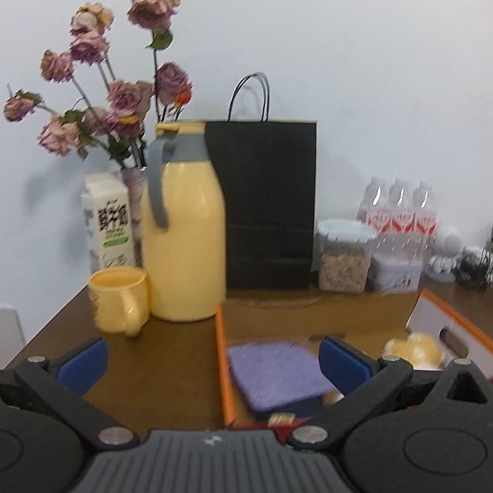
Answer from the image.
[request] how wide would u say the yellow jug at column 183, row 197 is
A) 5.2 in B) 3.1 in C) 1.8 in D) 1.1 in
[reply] A
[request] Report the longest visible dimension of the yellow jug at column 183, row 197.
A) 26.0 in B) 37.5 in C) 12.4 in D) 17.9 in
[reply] C
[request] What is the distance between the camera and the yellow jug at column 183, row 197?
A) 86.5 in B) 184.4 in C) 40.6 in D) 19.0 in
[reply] D
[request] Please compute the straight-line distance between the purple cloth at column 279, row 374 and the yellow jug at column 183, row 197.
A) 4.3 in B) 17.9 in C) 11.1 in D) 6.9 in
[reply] C
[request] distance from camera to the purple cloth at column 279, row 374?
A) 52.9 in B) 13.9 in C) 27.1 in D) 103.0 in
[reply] B
